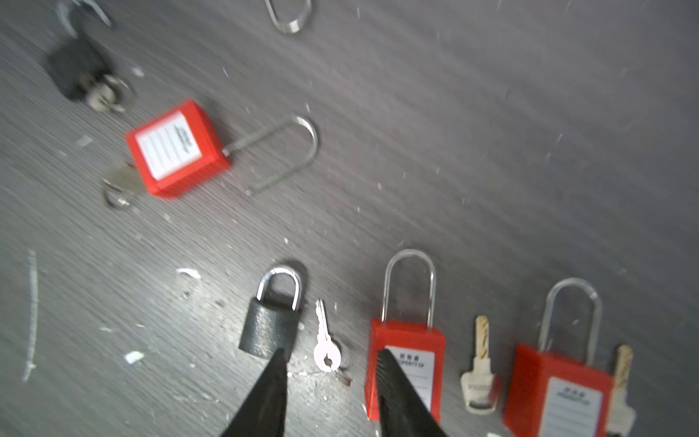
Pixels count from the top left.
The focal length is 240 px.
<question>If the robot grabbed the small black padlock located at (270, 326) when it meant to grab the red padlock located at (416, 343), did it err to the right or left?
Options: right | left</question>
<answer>left</answer>
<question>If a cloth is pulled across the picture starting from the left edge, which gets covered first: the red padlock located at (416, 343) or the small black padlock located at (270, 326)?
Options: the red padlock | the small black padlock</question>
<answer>the small black padlock</answer>
